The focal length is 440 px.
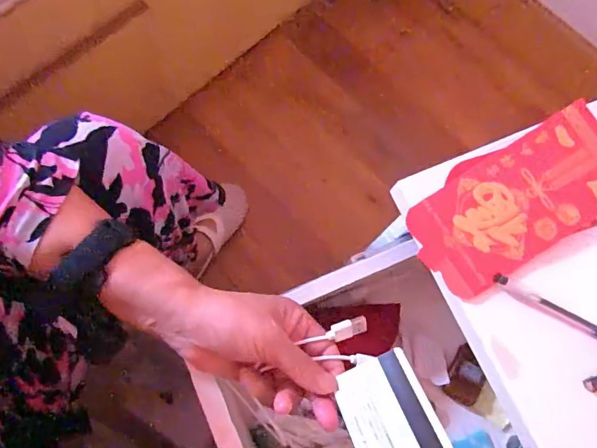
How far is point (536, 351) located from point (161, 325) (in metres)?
0.278

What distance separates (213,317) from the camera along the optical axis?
289 millimetres

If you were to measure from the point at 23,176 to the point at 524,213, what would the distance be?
1.236 feet

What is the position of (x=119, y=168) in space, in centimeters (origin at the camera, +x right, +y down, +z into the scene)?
(-15.8, -4.7, 37.5)

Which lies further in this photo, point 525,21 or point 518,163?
point 525,21

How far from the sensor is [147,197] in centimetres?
41.4

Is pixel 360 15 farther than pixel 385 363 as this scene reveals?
Yes

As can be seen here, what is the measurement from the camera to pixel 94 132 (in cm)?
37.3

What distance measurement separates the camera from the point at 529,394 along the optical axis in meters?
0.328

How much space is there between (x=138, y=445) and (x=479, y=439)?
0.451 metres

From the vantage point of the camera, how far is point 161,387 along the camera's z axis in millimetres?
637

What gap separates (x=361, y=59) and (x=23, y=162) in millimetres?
921

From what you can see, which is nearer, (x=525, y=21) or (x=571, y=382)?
(x=571, y=382)

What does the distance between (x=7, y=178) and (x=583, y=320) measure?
432mm

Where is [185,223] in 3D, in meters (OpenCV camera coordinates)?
(-0.155, 0.001, 0.583)

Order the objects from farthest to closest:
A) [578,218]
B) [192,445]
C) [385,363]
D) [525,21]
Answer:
1. [525,21]
2. [192,445]
3. [578,218]
4. [385,363]

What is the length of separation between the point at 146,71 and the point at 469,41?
0.722 metres

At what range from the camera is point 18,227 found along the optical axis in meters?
0.290

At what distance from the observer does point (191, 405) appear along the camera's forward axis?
0.647 meters

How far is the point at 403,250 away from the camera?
1.404 feet

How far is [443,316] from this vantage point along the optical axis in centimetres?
47.4

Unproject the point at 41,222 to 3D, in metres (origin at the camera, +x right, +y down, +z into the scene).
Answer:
(-0.181, -0.001, 0.293)

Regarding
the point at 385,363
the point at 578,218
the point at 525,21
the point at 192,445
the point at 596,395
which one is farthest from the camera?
the point at 525,21
